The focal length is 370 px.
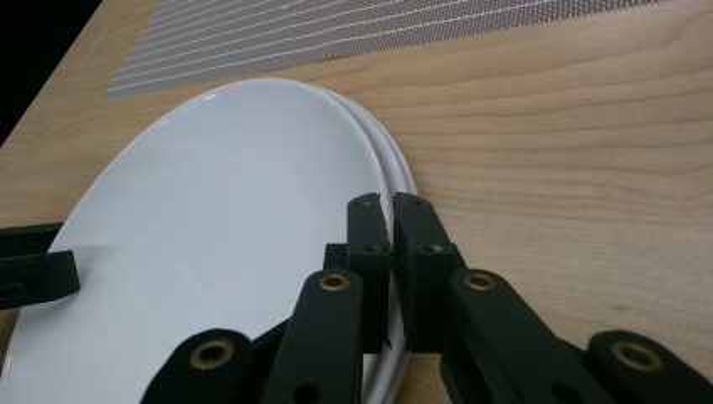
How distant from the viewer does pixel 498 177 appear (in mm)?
139

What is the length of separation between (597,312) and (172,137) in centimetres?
21.7

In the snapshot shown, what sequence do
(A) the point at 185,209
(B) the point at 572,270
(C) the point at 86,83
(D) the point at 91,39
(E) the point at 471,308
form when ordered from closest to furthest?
(E) the point at 471,308, (B) the point at 572,270, (A) the point at 185,209, (C) the point at 86,83, (D) the point at 91,39

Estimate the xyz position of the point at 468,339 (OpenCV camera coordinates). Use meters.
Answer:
(0.019, 0.023, 0.060)

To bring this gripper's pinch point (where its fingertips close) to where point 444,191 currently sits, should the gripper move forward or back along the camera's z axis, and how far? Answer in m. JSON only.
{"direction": "forward", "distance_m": 0.034}

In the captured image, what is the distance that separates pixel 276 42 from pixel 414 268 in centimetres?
22.7

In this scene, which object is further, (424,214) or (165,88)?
(165,88)

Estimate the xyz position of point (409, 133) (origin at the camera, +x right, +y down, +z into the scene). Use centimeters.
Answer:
(2.4, -3.1, 16.7)

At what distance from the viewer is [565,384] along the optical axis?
1.79 inches

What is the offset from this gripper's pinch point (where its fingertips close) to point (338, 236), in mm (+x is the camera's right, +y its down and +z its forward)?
(-16, 7, 35)

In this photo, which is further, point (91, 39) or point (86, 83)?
point (91, 39)

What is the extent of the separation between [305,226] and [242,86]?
86 mm

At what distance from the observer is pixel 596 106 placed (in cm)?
13.4

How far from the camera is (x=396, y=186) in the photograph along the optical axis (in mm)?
120

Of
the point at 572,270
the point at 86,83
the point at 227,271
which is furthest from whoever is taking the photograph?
the point at 86,83

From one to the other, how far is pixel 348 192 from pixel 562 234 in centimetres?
7.8

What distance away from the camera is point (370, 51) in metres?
0.204

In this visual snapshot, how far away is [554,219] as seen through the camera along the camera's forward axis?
0.124 meters

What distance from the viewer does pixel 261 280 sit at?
167 millimetres

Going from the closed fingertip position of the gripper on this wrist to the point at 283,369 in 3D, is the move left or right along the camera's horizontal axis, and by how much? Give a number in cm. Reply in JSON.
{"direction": "left", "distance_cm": 1.9}

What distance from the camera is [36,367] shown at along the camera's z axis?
0.173 m

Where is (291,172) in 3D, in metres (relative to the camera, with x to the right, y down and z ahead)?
(-0.031, -0.014, 0.176)

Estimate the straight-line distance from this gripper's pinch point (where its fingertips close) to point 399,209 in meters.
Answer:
0.020

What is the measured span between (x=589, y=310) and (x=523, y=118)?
7.5 centimetres

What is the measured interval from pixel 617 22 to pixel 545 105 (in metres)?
0.045

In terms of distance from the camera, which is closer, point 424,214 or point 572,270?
point 424,214

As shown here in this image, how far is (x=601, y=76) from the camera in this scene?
0.138 m
